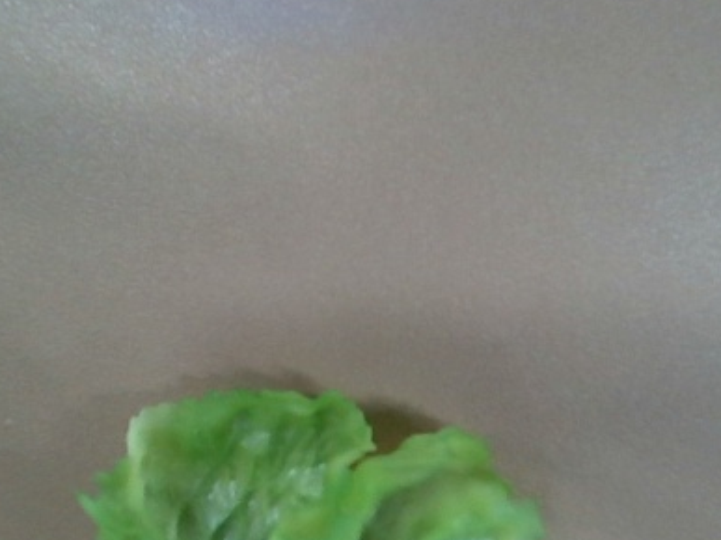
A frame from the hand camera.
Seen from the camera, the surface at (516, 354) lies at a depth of 147 mm.
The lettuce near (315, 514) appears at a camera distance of 127 mm.
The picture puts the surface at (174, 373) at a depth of 149 mm.
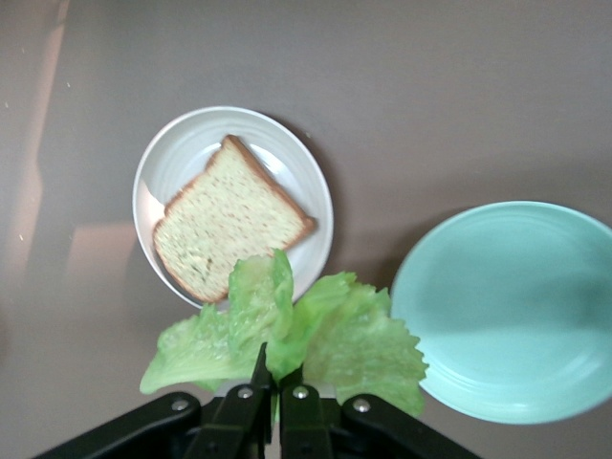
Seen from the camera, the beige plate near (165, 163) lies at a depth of 362 mm.
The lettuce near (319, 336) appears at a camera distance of 145 mm.
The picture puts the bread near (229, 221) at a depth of 346 mm.
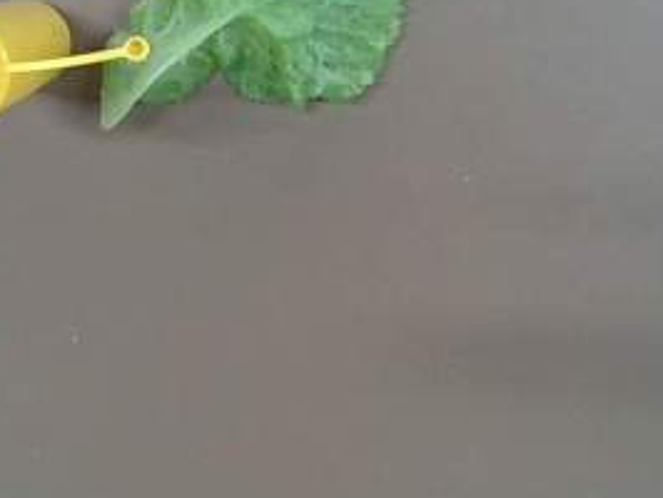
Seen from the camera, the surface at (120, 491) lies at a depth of 591 mm.
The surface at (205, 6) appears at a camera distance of 484 mm.
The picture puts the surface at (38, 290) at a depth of 551 mm.
